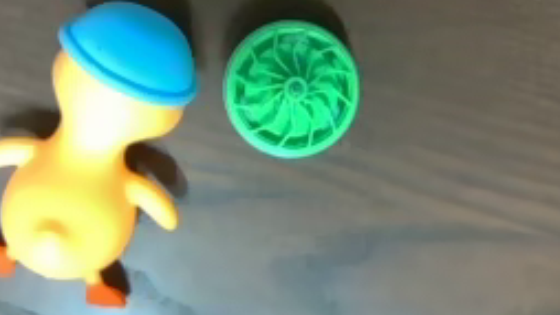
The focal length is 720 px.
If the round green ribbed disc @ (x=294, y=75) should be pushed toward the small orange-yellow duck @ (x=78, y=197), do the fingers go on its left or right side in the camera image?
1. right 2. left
1
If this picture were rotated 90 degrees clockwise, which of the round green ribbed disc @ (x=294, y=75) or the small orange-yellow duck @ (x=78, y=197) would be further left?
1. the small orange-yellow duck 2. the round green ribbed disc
1
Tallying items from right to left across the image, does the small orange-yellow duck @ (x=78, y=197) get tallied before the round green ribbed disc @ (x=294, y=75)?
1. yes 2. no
2
